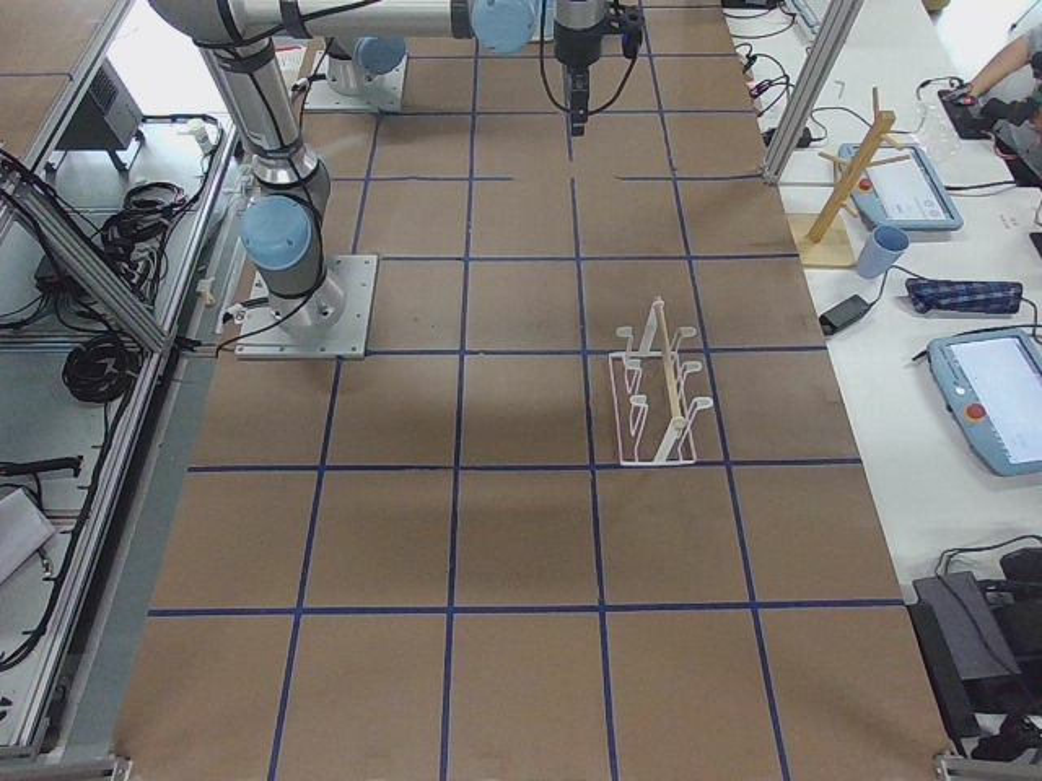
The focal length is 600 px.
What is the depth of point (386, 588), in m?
0.962
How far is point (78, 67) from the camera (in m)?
1.612
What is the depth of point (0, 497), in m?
1.698
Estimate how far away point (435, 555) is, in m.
0.987
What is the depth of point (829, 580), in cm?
96.1
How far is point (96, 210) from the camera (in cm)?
228.1
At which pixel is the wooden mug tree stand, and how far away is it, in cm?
(829, 236), 140.3 cm
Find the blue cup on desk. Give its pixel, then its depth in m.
(884, 244), 1.304 m
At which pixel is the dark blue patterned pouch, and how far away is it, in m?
(938, 296), 1.296 m
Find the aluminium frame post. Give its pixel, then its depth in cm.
(819, 67), 115.3 cm
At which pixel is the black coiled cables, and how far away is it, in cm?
(98, 371), 199.5 cm
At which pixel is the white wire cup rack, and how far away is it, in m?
(655, 412), 1.110 m
